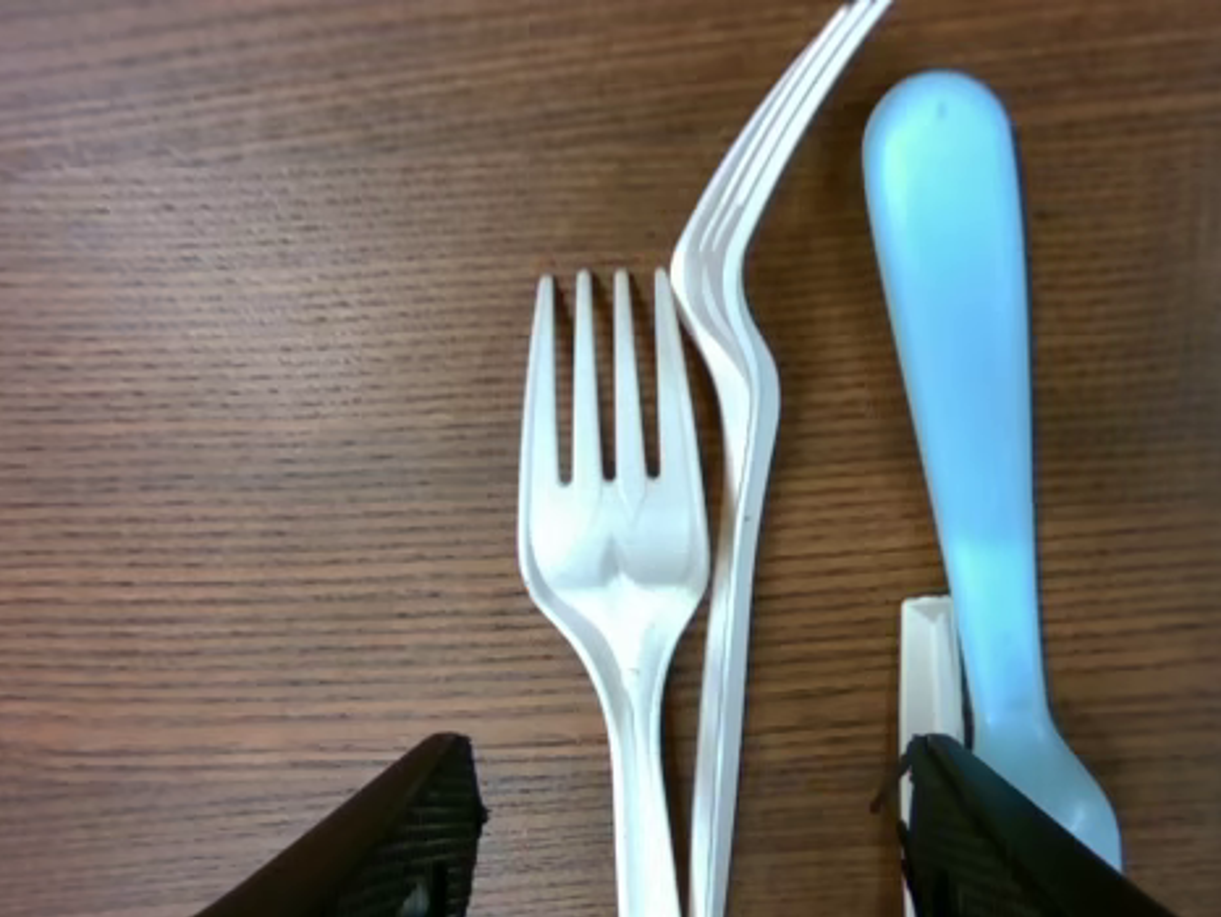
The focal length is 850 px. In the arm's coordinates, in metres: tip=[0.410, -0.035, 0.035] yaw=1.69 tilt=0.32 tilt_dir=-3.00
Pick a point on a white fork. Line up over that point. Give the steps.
White fork: at (622, 554)
Where the gripper would land: (694, 642)
Error right in the picture ≈ -0.011 m
Error up in the picture ≈ 0.016 m
Picture right, in the arm's axes = (cos(yaw), sin(yaw)) = (cos(1.69), sin(1.69)) = (-0.119, 0.993)
Picture up, in the arm's axes = (-sin(yaw), cos(yaw)) = (-0.993, -0.119)
Move = error right × picture right + error up × picture up = -0.011 × (-0.119, 0.993) + 0.016 × (-0.993, -0.119) = (-0.015, -0.013) m
New position = tip + move = (0.410, -0.035) + (-0.015, -0.013) = (0.395, -0.048) m
Distance to move = √((-0.015)² + (-0.013)²) = 0.01985 m
Lined up before moving (within 0.02 m)? 0.01985 < 0.02, so yes
